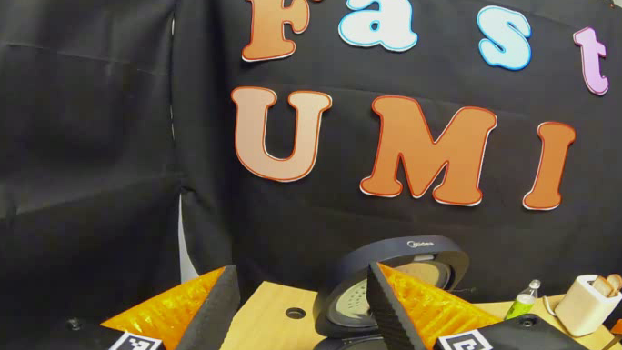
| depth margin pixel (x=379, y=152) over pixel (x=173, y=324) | 69.7 cm. |
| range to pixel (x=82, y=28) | 46.9 cm. |
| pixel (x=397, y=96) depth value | 74.7 cm. |
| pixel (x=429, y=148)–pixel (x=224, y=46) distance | 74.9 cm. |
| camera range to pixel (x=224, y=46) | 85.4 cm. |
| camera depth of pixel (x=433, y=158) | 75.5 cm. |
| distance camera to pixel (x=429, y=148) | 75.2 cm. |
